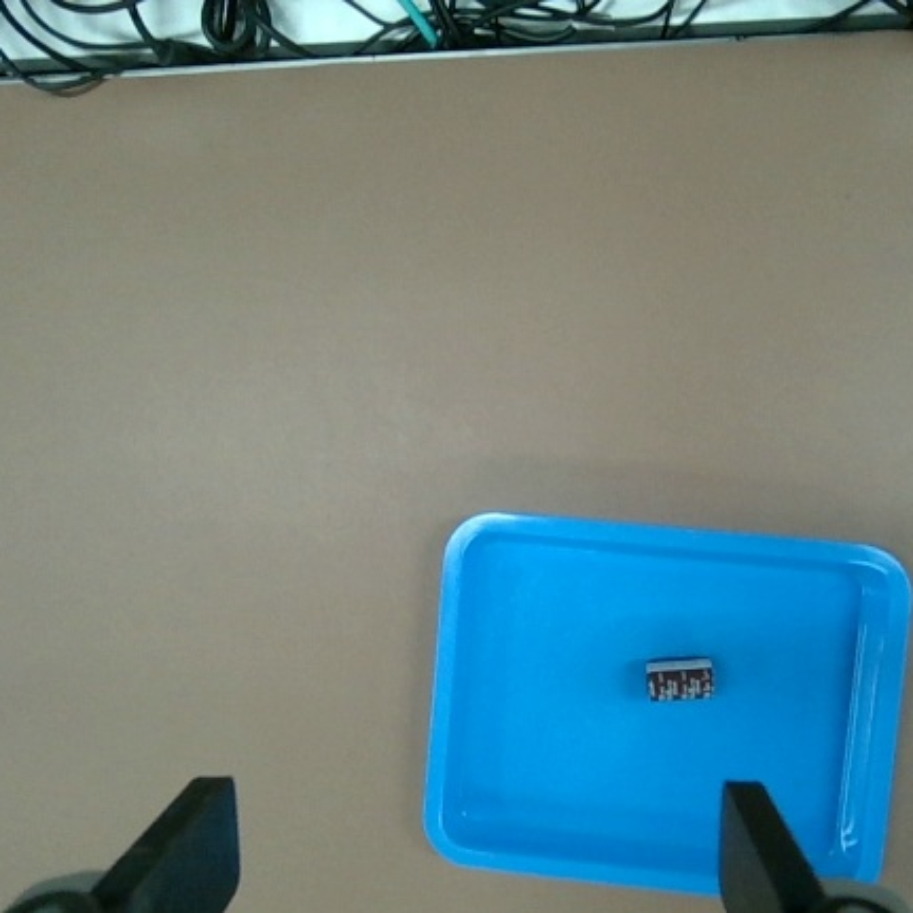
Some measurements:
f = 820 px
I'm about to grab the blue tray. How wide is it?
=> 33.2cm
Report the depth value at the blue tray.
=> 62.4cm
